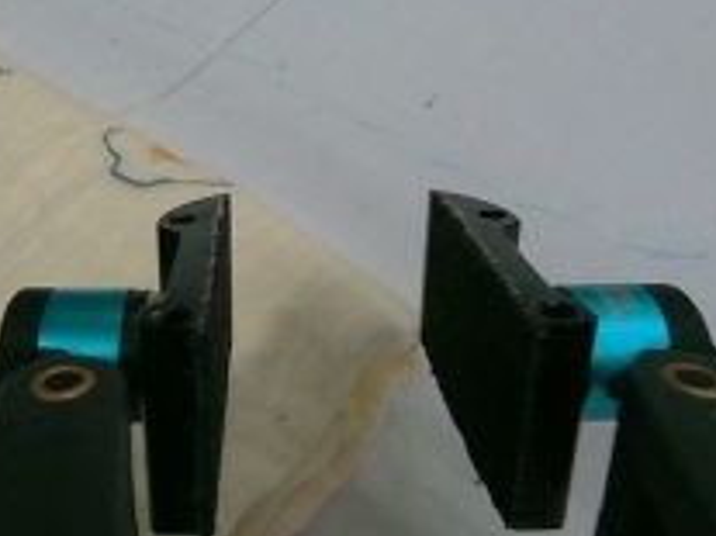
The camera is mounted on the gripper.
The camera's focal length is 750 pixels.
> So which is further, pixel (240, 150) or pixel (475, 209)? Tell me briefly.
Ranking pixel (240, 150) and pixel (475, 209) by depth, the farther comes out as pixel (240, 150).
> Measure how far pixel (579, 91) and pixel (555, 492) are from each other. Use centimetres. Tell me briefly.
The distance of pixel (579, 91) from pixel (555, 492) is about 10.7cm.
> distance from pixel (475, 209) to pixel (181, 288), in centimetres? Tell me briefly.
Straight-line distance, pixel (475, 209) to pixel (181, 288): 4.0cm.
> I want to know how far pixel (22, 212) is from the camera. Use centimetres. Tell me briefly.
Pixel (22, 212) appears at a camera distance of 13.1cm.
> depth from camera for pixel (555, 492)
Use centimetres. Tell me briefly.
The camera sees pixel (555, 492) at a depth of 7.9cm.
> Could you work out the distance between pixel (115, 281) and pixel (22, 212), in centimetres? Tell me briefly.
The estimated distance from pixel (22, 212) to pixel (115, 281) is 4.0cm.
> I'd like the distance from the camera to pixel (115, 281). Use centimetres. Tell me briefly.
The distance from the camera to pixel (115, 281) is 10.4cm.
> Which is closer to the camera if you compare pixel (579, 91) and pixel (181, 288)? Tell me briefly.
Of pixel (579, 91) and pixel (181, 288), the shallower in depth is pixel (181, 288).
